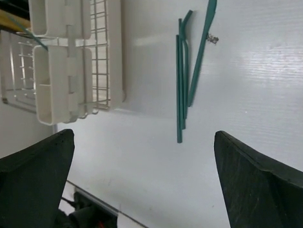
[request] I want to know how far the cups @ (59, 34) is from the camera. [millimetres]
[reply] About 393 millimetres from the camera.
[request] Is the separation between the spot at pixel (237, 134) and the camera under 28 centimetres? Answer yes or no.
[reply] no
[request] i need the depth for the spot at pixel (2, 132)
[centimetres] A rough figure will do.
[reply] Close to 78 centimetres.
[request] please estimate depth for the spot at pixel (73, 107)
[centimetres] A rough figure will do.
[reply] The spot at pixel (73, 107) sits about 43 centimetres away.
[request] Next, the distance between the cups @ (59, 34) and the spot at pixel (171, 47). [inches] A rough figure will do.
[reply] Approximately 7 inches.
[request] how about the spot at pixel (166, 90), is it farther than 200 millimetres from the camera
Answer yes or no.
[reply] yes
